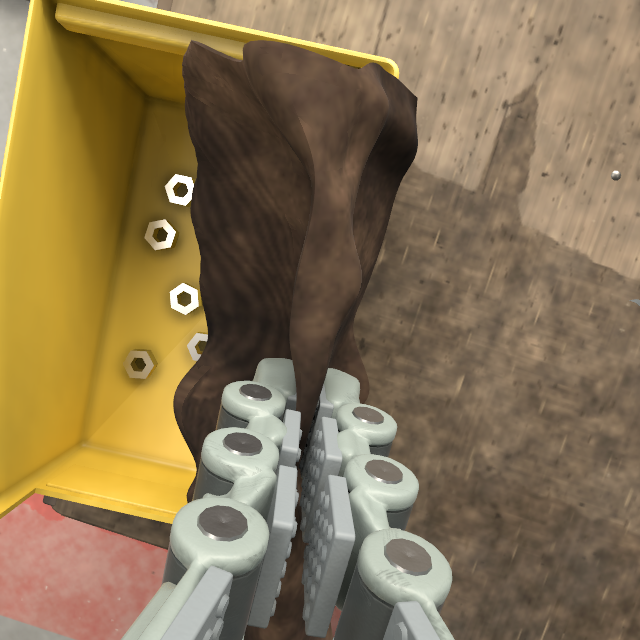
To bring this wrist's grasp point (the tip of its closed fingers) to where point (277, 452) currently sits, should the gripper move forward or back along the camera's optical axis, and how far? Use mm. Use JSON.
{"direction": "back", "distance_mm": 36}

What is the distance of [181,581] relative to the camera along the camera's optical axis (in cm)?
7.5

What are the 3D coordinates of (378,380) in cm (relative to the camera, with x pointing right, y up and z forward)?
(3.7, -3.8, 35.8)

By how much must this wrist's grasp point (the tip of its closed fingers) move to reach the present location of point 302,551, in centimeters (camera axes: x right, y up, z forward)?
(0.0, -3.4, 0.5)

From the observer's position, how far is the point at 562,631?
36.7 centimetres

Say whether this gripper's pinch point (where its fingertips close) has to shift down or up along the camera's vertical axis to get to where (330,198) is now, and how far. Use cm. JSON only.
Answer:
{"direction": "up", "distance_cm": 5.4}

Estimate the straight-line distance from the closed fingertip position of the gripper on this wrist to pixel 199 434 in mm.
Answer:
45

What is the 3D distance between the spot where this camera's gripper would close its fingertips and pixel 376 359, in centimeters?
21.4

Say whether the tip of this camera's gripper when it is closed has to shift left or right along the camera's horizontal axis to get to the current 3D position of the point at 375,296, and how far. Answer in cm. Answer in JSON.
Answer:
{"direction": "right", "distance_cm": 4.0}

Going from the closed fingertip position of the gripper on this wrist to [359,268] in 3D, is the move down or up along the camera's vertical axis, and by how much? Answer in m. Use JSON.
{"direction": "up", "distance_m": 0.040}

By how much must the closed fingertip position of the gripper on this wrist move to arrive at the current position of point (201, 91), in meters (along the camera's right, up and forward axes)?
(-0.027, 0.089, 0.003)

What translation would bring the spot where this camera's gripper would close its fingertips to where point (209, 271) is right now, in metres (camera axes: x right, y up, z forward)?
(-0.030, 0.043, 0.029)

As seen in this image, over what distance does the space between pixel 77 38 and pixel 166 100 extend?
0.282 ft

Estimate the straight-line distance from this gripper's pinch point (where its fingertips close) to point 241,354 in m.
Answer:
0.040

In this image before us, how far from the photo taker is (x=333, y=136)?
0.387 feet

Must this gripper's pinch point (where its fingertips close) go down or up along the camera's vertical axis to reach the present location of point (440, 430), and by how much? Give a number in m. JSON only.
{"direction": "down", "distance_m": 0.042}

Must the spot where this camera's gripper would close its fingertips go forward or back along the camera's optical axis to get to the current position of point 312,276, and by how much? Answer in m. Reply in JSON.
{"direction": "back", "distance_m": 0.024}

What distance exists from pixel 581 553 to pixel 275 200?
0.330 metres

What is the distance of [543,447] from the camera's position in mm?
358

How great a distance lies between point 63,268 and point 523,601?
1.131 feet
